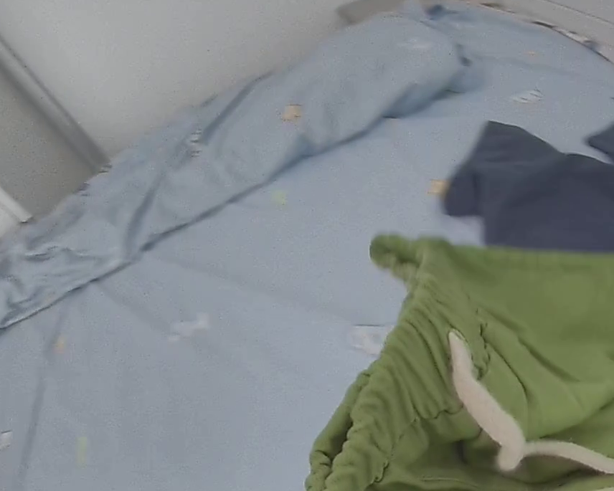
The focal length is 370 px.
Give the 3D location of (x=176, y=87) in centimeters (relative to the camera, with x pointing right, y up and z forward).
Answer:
(-51.5, 65.7, 146.8)

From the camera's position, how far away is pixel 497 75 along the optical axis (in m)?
0.55

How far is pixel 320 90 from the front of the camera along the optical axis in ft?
1.89

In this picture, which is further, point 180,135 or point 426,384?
point 180,135

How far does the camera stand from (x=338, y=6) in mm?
1340

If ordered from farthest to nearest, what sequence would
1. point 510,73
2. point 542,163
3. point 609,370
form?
1. point 510,73
2. point 542,163
3. point 609,370

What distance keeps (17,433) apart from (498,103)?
33.87 inches

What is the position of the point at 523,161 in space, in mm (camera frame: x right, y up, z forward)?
(225, 99, 368)

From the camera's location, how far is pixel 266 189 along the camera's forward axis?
0.56 metres

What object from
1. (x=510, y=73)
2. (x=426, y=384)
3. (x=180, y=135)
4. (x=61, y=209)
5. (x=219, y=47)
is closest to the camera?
(x=426, y=384)

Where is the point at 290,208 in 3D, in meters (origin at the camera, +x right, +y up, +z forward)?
(-0.022, 0.049, 0.499)

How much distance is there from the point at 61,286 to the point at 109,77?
1.11 meters

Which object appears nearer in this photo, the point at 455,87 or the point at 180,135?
the point at 455,87

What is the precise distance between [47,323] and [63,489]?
0.37 m

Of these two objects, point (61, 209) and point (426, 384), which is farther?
point (61, 209)

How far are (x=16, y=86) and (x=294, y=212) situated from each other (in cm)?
154.2

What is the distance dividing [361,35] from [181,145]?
1.235 ft

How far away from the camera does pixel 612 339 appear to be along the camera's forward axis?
0.18 m

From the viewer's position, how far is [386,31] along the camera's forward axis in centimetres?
63.2

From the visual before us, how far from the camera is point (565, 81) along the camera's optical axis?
1.581 ft

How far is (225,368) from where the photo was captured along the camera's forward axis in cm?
35.2

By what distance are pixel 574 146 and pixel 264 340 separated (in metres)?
0.41

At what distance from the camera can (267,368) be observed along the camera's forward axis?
1.087 feet
